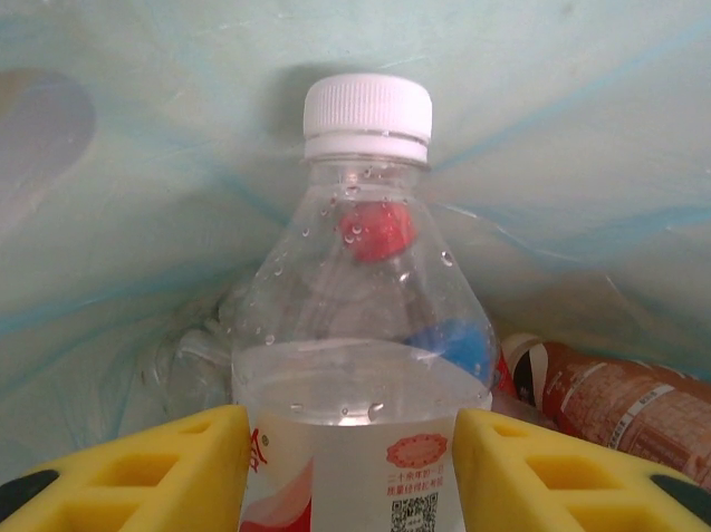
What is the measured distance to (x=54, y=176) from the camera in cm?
10.1

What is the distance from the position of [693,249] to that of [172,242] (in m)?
0.161

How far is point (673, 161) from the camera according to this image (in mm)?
121

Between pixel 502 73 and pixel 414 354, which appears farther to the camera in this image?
pixel 502 73

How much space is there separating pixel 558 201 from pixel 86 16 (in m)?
0.143

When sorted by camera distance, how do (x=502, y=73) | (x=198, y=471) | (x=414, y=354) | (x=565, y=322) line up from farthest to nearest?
(x=565, y=322), (x=502, y=73), (x=414, y=354), (x=198, y=471)

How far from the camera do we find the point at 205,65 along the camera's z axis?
4.07 inches

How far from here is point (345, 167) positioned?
0.113 meters

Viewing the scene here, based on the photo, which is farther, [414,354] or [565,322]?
[565,322]

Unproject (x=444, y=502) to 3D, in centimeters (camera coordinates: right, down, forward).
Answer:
(1.9, 5.0, 9.2)

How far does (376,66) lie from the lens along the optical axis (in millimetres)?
122

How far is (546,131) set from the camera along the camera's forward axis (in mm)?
134

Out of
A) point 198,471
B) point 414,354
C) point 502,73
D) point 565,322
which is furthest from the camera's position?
point 565,322

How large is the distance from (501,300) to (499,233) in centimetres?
4.3

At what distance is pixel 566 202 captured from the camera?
15.1 cm

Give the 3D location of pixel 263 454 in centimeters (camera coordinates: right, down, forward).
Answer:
(-1.9, 3.8, 8.9)

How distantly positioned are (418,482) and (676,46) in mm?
113

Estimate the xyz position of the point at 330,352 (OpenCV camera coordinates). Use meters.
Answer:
(-0.005, 0.019, 0.093)

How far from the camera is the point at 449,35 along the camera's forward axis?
0.115m

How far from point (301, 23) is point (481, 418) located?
9.8 centimetres

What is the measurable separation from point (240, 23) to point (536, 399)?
17.7cm

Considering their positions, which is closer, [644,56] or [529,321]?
[644,56]

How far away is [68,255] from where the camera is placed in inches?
4.48
